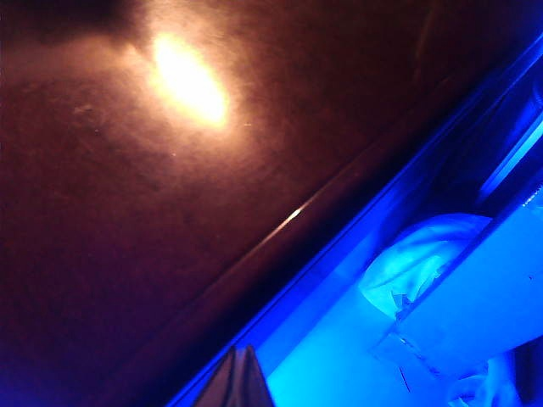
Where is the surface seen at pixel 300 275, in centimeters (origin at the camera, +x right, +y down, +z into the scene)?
(1.0, 2.9, 15.2)

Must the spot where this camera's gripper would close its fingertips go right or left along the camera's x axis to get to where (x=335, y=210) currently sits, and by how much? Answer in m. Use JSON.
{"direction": "right", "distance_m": 0.033}

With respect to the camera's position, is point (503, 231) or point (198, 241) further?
point (503, 231)

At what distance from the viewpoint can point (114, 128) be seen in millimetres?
181

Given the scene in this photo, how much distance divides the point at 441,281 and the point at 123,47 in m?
0.50

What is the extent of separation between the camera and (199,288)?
0.14 metres

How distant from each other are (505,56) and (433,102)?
69 mm

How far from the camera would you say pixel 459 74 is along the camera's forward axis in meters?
0.21

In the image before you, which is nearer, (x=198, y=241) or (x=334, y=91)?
(x=198, y=241)

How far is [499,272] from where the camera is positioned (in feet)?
1.48

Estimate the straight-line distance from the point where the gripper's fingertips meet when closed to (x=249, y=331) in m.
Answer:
0.05

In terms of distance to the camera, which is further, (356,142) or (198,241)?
(356,142)

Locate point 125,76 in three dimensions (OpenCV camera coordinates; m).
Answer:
(-0.079, -0.065, 0.202)

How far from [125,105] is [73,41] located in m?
0.07

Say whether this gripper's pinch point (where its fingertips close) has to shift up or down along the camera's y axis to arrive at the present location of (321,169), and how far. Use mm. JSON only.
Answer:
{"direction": "up", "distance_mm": 52}

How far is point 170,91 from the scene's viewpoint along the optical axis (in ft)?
0.64

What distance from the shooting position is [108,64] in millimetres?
207

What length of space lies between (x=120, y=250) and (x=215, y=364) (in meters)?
0.06

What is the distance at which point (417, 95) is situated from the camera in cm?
19.7

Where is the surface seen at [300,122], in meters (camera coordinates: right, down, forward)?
(0.012, -0.038, 0.185)

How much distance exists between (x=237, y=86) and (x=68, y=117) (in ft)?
0.27

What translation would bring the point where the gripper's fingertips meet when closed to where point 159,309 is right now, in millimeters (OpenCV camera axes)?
(-31, 0, 37)

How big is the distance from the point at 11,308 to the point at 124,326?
0.04 metres

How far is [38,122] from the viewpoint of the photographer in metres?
0.18

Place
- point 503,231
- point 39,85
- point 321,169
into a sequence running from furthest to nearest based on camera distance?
point 503,231 > point 39,85 > point 321,169

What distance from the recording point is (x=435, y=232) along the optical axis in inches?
34.89

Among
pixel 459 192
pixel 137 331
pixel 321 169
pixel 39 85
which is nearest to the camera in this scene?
pixel 137 331
